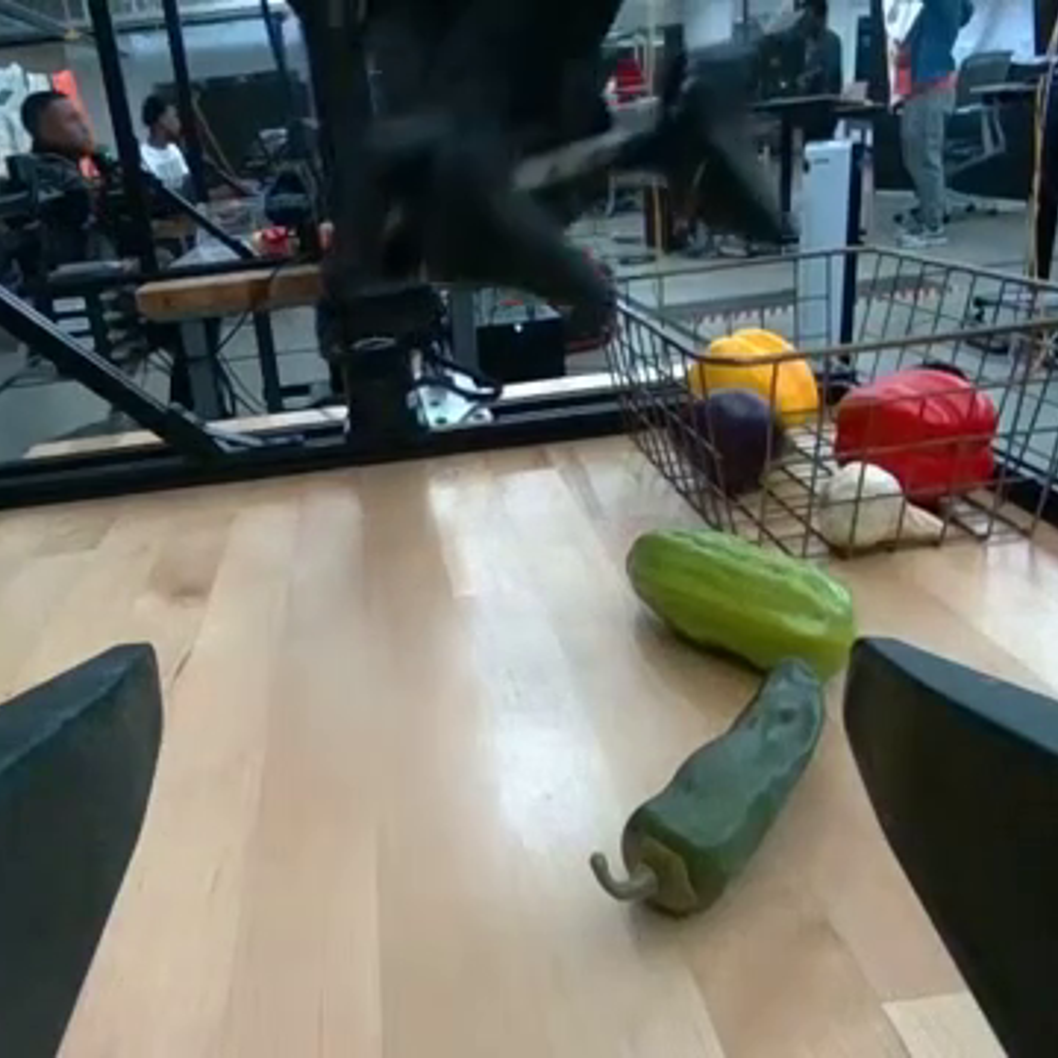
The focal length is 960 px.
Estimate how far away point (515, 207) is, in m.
0.34
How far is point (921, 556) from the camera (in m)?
0.52
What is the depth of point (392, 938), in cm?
30.7
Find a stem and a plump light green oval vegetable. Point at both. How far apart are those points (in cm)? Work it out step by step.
Stem: pixel (633, 883), depth ≈ 30.6 cm
Plump light green oval vegetable: pixel (745, 598), depth ≈ 42.7 cm
Gap across the image ≈ 11.4 cm
Depth gap = 42.7 - 30.6 = 12.1 cm
Total distance = sqrt(gap across the image^2 + depth gap^2) = sqrt(11.4^2 + 12.1^2) = 16.6 cm
